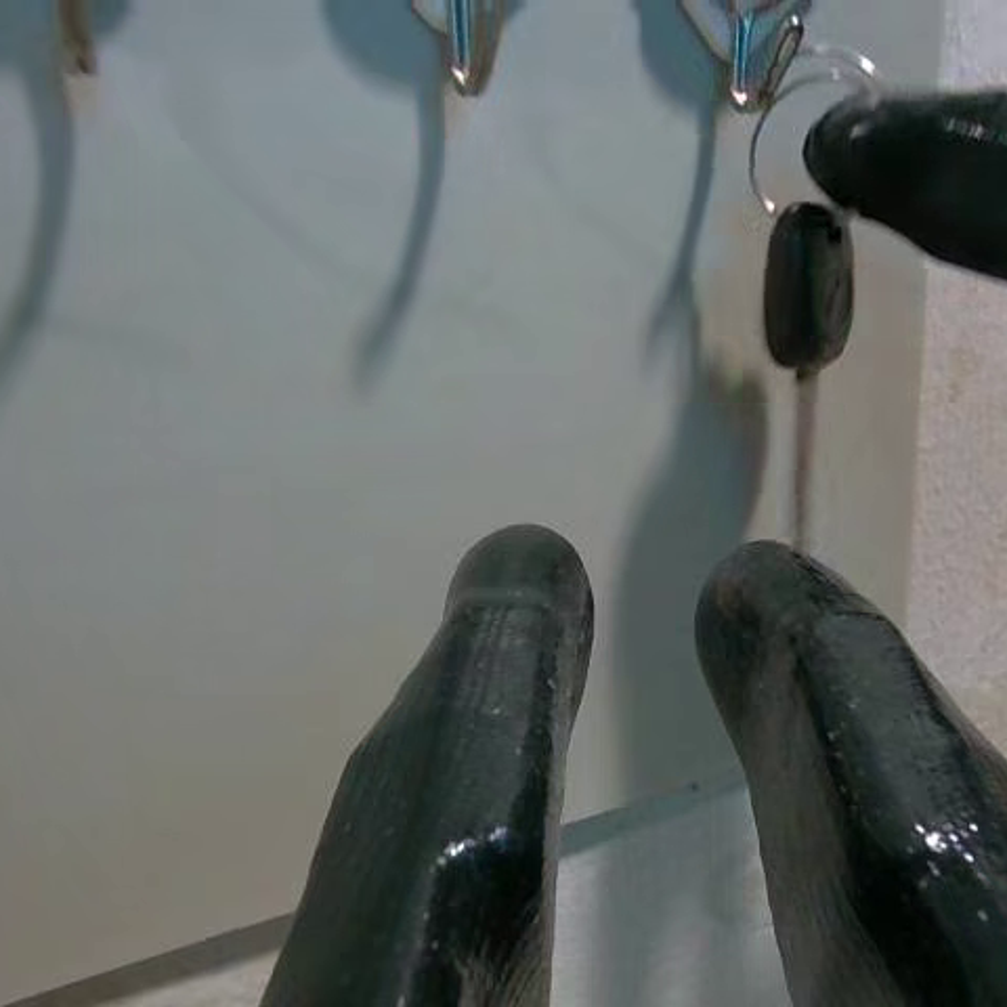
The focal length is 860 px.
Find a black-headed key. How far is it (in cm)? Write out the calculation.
Location: (806, 282)
Edge pixels: (764, 291), (852, 291)
Span in the image = 852 − 764 = 88 px
Actual span ≈ 1.8 cm
Distance = focal length × actual span / span in the image = 860 × 1.8 / 88 = 17.6 cm
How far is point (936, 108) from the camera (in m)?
0.146
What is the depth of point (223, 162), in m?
0.146
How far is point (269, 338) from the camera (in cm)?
15.5
